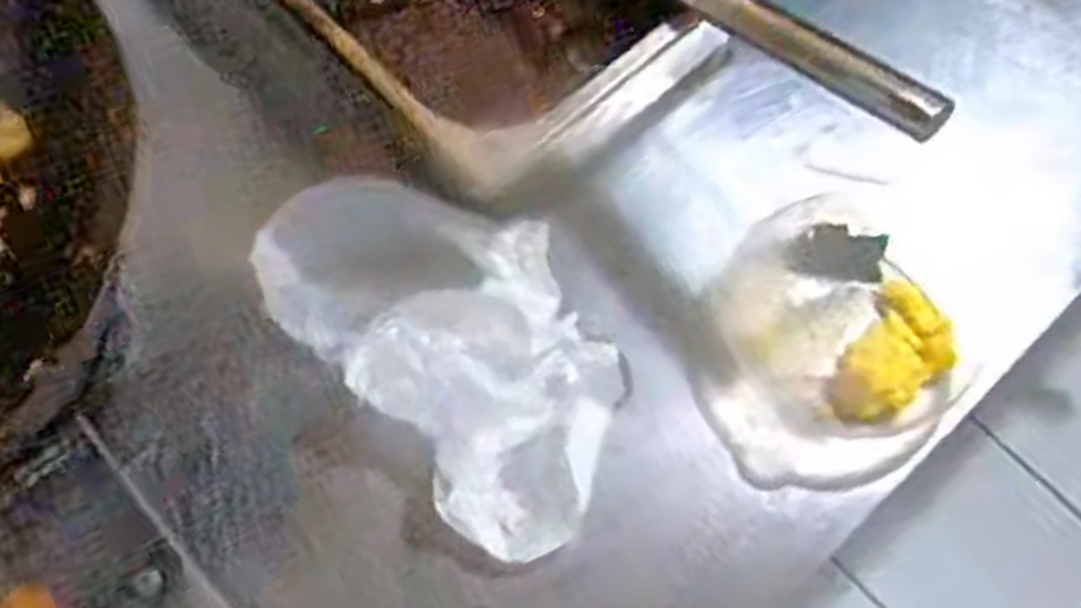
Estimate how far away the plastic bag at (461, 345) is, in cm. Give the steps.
Endpoints: (292, 196), (576, 532)
Actual size: about 28.5 cm
Apparent size = sqrt((576 - 292)^2 + (532 - 196)^2) = 440 px
Focal length: about 1130 px
Distance from the camera = focal length * actual size / apparent size = 1130 * 28.5 / 440 = 73.2 cm
